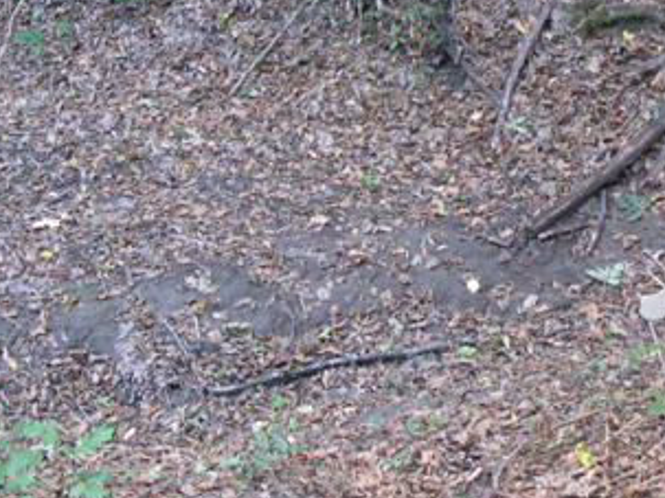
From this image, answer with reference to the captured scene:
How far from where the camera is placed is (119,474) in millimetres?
5230

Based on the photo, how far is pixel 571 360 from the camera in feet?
18.2

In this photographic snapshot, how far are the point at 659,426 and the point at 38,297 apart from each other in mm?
3908

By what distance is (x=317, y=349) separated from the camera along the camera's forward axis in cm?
612

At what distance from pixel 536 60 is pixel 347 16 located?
61.7 inches

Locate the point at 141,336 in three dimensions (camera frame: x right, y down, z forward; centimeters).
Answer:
(-115, 53, 630)

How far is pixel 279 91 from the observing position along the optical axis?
317 inches

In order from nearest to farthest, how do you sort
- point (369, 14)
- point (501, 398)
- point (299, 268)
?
point (501, 398)
point (299, 268)
point (369, 14)

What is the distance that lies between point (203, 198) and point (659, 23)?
3408mm

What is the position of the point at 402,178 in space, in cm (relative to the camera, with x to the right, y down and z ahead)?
(47, -48, 719)

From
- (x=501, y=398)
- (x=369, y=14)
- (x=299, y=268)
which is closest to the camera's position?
(x=501, y=398)

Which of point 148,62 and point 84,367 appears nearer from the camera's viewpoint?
point 84,367

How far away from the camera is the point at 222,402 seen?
19.4 ft

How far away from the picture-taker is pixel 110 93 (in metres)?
8.32

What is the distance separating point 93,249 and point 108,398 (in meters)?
1.31

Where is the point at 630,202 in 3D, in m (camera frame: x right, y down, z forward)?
(1.86, -0.29, 6.65)

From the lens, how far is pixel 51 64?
8649 millimetres

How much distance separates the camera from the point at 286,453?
524 centimetres

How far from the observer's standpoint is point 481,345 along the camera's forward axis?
596 cm

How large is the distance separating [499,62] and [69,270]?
3402 millimetres

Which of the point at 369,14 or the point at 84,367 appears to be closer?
the point at 84,367

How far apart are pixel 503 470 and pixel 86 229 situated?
12.0 ft
